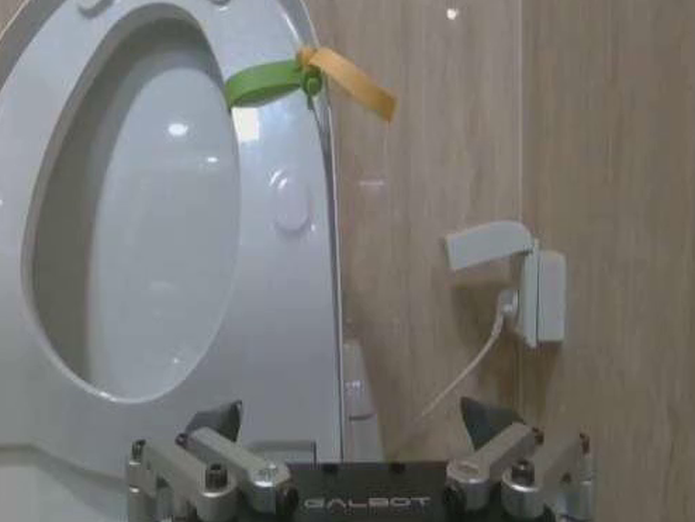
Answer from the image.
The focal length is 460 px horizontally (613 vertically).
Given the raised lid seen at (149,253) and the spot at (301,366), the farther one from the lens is the raised lid seen at (149,253).
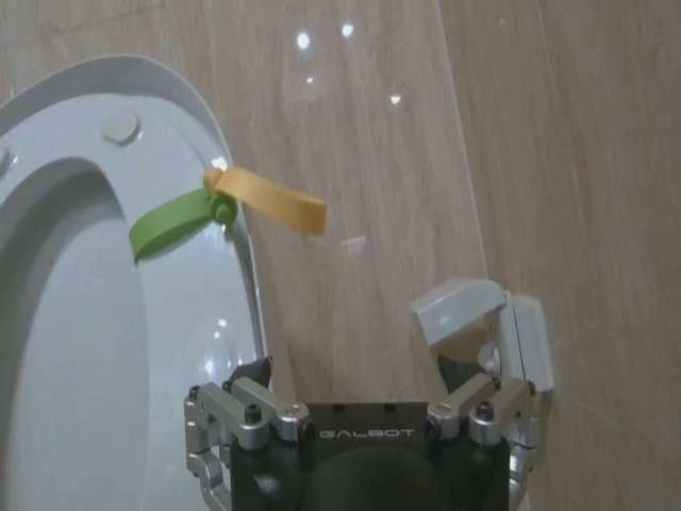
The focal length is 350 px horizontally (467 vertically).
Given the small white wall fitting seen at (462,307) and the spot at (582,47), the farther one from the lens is the small white wall fitting seen at (462,307).
